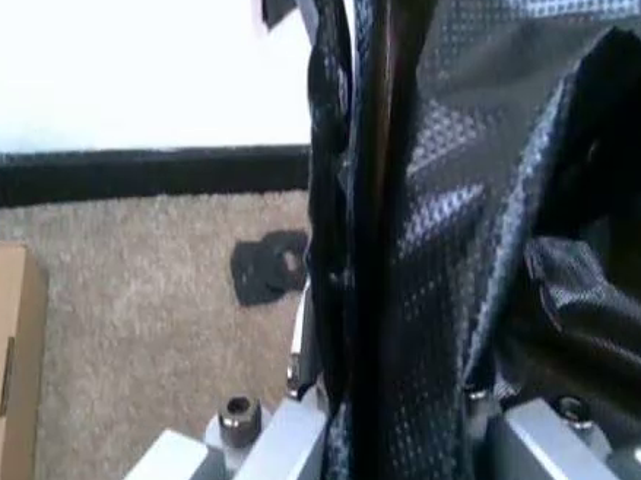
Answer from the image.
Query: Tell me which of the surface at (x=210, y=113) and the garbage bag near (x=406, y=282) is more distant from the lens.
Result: the surface at (x=210, y=113)
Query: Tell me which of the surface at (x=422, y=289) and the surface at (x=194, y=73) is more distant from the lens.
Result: the surface at (x=194, y=73)
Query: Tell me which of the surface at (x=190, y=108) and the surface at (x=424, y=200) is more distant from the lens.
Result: the surface at (x=190, y=108)
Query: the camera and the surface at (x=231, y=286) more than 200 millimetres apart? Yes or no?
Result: yes
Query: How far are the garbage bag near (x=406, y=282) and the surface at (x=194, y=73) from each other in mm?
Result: roughly 399 millimetres
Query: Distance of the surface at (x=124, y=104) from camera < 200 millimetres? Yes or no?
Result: no
